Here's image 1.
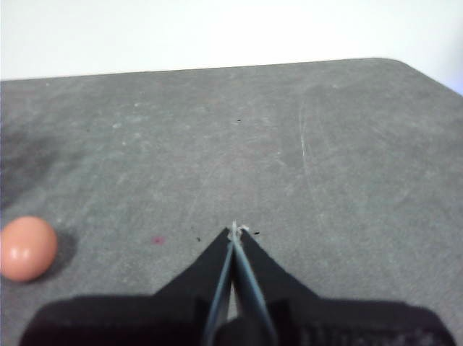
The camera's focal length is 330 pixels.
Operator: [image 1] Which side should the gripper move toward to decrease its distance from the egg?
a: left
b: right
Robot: a
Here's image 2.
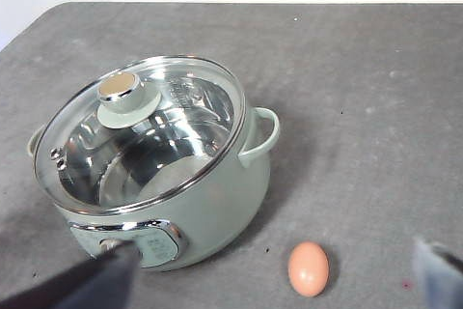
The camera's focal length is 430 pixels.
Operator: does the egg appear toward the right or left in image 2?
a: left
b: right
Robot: b
